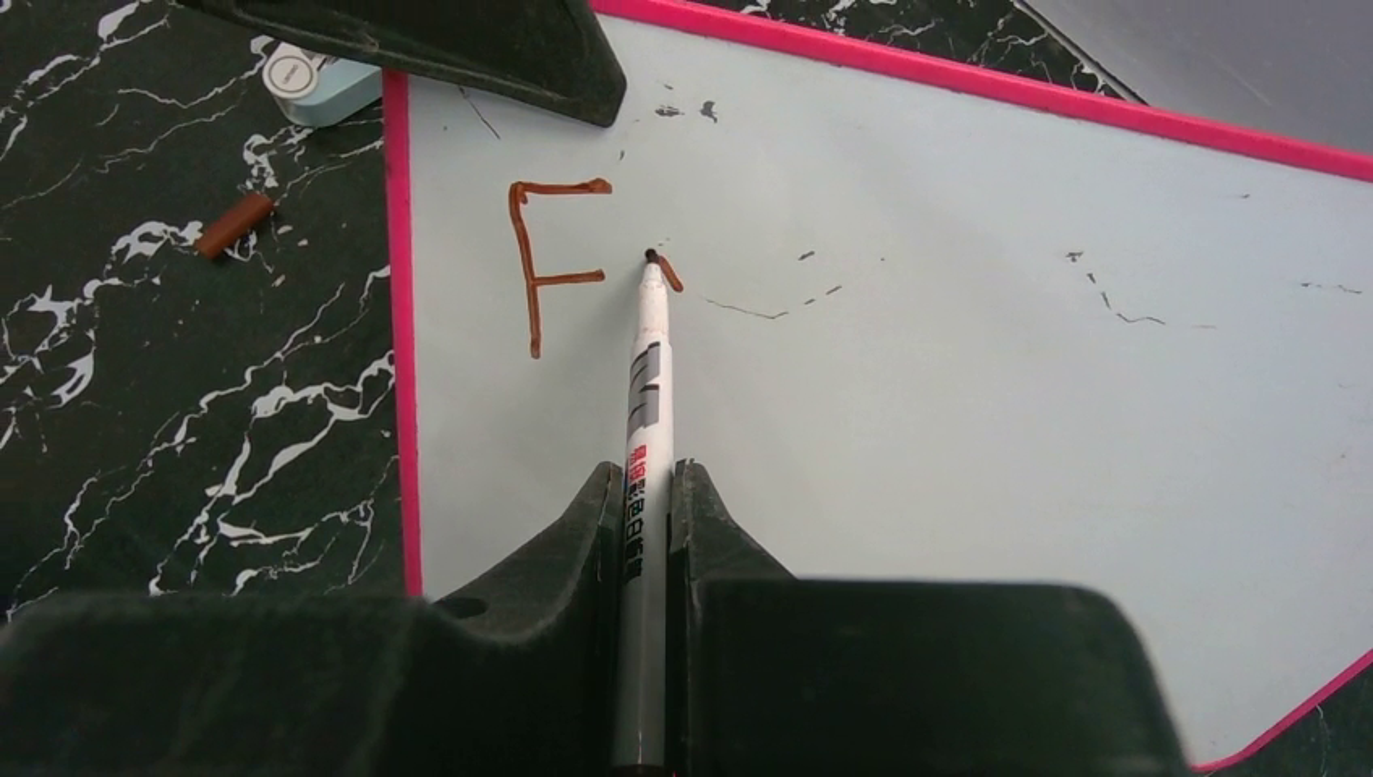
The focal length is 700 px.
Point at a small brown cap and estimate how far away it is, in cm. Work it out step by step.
Location: (237, 225)
Edge pixels: (199, 255), (267, 196)
Span in pixels = √((267 − 199)² + (255 − 196)²) = 90 px
Real span ≈ 4.4 cm
Distance from the camera = focal length × real span / span in pixels = 700 × 4.4 / 90 = 34.2 cm
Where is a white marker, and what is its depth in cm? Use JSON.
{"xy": [650, 389], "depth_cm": 15.4}
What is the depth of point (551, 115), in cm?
17.3
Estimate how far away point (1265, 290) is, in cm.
20.5
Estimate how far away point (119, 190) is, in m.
0.354
